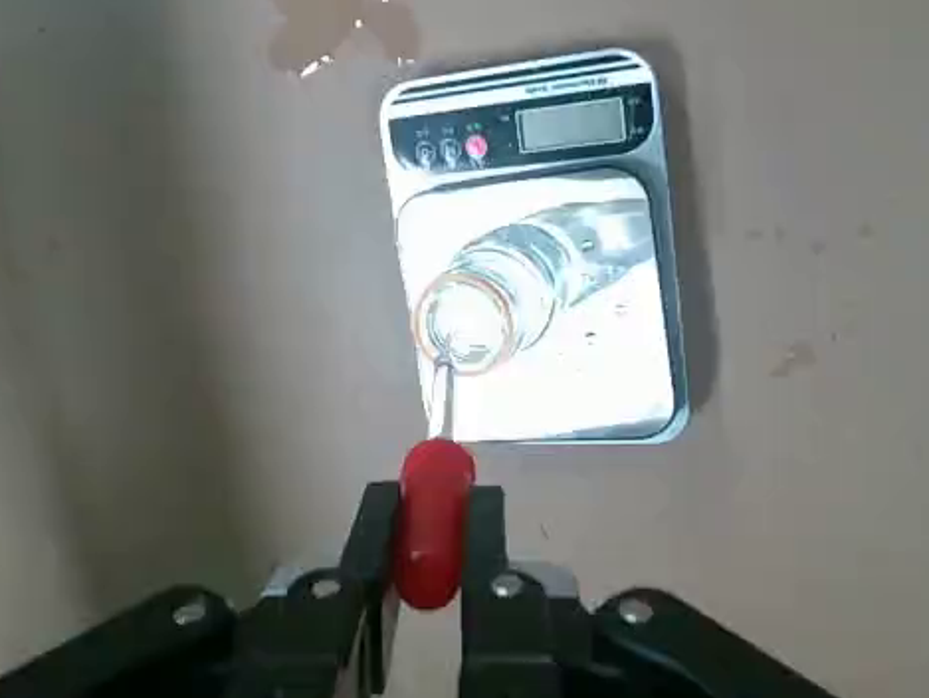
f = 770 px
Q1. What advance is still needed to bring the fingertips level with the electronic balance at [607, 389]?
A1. 23.8 cm

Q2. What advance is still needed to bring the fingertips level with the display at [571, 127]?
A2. 24.2 cm

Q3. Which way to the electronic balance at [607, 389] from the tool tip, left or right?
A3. right

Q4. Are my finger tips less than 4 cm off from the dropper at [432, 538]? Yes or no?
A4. yes

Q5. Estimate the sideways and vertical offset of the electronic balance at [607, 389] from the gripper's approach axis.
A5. right by 7.3 cm, down by 4.3 cm

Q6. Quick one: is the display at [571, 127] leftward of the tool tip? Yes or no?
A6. no

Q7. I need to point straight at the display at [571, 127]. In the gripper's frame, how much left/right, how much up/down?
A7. right by 5.3 cm, up by 9.0 cm

